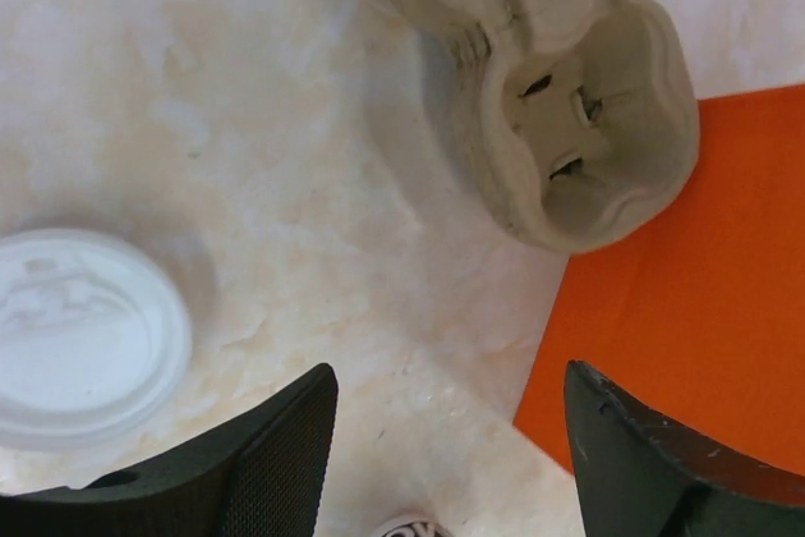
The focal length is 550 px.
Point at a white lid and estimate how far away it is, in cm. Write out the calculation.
Pixel: (51, 338)
Edges: (50, 230), (50, 449)
Size in pixels = 449 - 230 = 219 px
True size ≈ 9.5 cm
Distance = focal length * true size / size in pixels = 550 * 9.5 / 219 = 23.9 cm
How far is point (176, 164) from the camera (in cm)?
25.2
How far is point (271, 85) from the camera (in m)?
0.261
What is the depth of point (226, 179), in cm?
26.2
